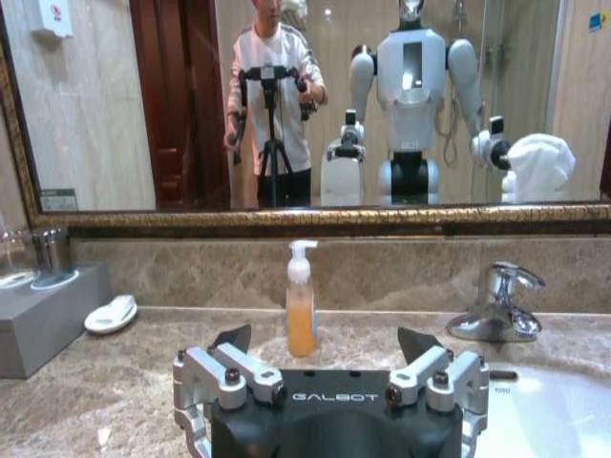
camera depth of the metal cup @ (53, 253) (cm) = 64.0
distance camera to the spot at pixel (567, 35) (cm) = 190.2
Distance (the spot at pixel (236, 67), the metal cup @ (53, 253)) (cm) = 123.7
